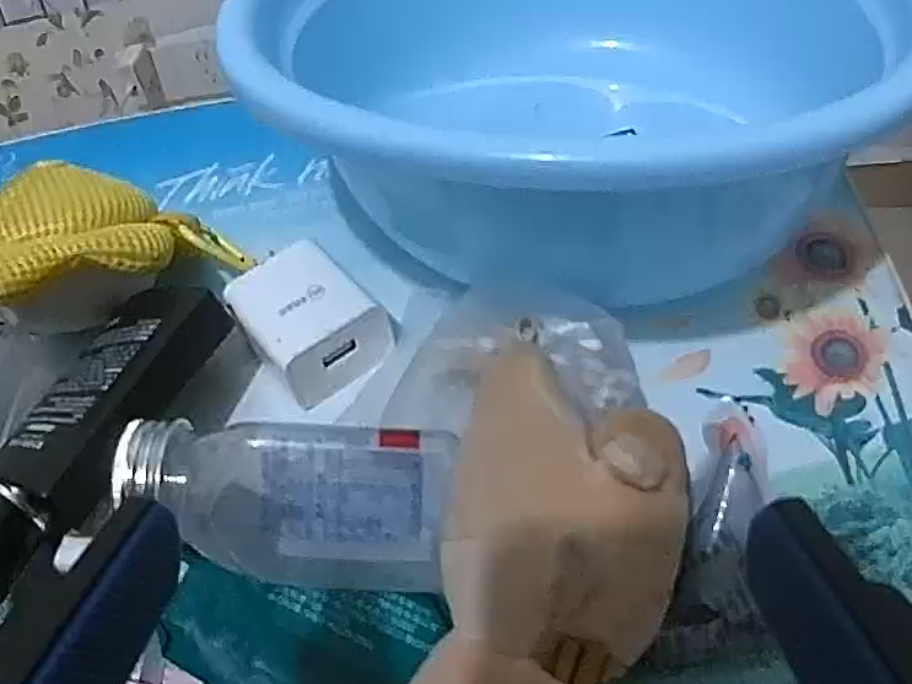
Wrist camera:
Prompt: Scanning the image column by column from right to left, which do you reach first, the tan plush toy or the white charger?
Response: the tan plush toy

Prompt: Would it be wrong to deny that the teal pouch is to the right of the tan plush toy, from the camera's perspective?
Response: no

Prompt: Dragging the white charger to the right in the image: away from the centre or toward the centre?
Response: toward the centre

Prompt: If the wrist turned the camera away from the teal pouch, would it be turning left or right?
Response: right

